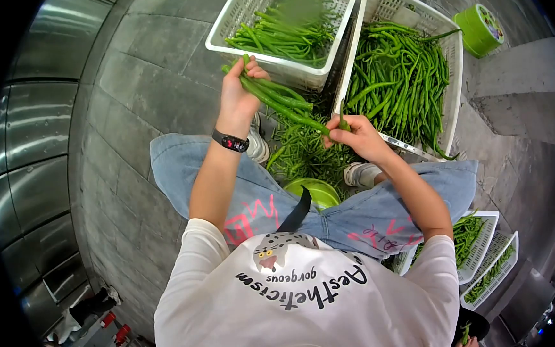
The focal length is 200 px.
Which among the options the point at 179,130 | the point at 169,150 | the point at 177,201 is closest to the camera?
the point at 169,150

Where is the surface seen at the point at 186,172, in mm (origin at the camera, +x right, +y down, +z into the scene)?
(-170, -2, 340)

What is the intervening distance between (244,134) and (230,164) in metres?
0.056

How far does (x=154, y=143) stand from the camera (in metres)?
0.328

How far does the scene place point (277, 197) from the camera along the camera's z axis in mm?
423

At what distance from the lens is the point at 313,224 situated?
43.8 cm

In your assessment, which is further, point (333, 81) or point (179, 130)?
point (179, 130)

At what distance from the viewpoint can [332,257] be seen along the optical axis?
27.7 centimetres

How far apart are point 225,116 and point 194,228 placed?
197mm

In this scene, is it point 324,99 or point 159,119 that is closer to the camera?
point 324,99

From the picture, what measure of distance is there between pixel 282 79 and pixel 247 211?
52.9 centimetres

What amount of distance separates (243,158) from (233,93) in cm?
16.8

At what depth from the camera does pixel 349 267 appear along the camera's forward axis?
0.857 ft

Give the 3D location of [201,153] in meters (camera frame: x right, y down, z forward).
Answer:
(-0.151, -0.038, 0.369)

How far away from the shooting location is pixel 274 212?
423 millimetres

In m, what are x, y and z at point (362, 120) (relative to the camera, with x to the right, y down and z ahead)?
(0.132, -0.084, 0.280)

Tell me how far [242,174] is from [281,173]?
1.285 feet

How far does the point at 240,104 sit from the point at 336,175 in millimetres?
550

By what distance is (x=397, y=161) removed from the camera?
28.5 cm

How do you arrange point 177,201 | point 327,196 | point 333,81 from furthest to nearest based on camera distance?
point 333,81 > point 327,196 > point 177,201

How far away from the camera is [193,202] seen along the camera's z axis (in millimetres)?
335

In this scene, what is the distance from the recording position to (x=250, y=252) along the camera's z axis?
33.5 cm
